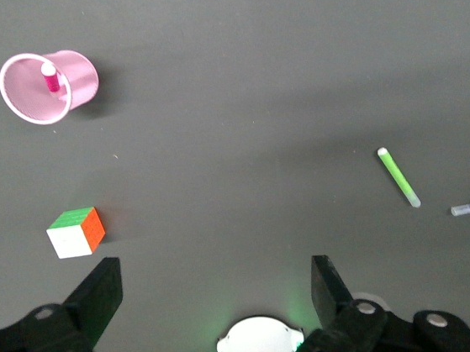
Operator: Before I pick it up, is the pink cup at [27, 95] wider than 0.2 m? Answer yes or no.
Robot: no
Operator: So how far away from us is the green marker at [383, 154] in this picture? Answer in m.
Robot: 0.528
